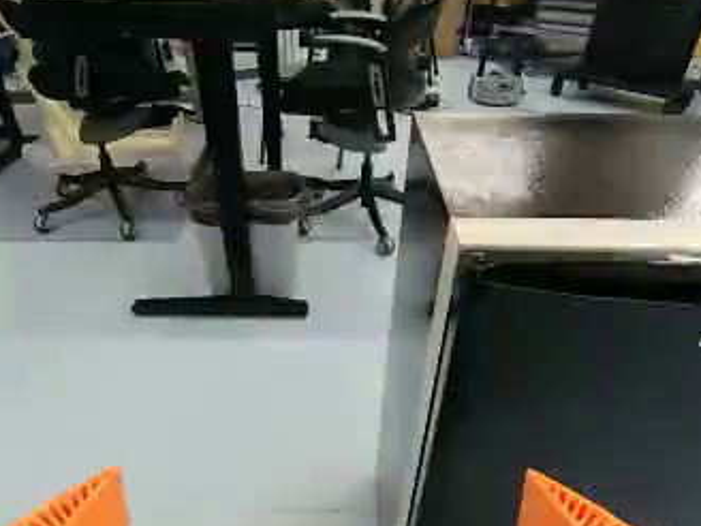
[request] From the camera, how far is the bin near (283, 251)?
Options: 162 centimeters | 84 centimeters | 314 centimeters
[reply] 162 centimeters
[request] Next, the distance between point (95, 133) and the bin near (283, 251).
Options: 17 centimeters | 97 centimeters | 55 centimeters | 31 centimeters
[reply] 97 centimeters
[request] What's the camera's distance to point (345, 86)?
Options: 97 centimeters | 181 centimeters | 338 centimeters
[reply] 181 centimeters
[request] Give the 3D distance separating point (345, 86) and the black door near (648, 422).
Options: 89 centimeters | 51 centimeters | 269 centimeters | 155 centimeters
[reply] 155 centimeters
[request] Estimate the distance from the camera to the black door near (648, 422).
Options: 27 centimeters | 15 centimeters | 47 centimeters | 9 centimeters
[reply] 47 centimeters
